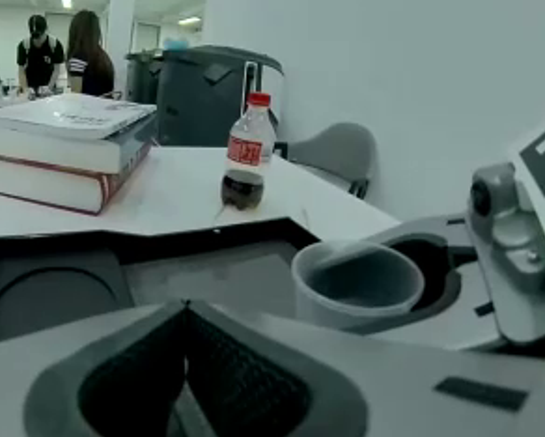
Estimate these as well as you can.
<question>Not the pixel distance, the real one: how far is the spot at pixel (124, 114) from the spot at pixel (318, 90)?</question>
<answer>1.42 meters</answer>
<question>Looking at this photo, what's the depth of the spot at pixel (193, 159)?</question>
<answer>0.55 meters</answer>
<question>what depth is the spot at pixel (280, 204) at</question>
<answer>0.45 meters</answer>
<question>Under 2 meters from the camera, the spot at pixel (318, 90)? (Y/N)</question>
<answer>Y</answer>
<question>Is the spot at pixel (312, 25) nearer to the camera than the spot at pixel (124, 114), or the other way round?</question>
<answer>the spot at pixel (124, 114)</answer>
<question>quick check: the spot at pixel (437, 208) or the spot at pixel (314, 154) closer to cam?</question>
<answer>the spot at pixel (437, 208)</answer>
